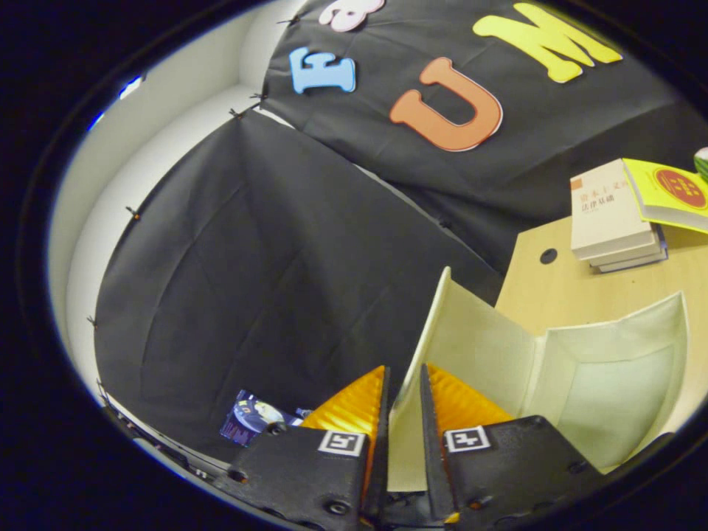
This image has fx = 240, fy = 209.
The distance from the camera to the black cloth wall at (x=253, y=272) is 35.1 inches.
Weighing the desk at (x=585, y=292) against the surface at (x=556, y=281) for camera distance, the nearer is the desk at (x=585, y=292).
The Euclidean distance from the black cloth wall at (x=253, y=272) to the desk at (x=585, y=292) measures 40.8 inches.
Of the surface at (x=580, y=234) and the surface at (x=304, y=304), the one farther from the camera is the surface at (x=304, y=304).
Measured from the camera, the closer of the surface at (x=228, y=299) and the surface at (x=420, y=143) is the surface at (x=420, y=143).
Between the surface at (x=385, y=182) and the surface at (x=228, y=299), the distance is 32.9 inches.
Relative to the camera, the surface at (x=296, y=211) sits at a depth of 36.4 inches.
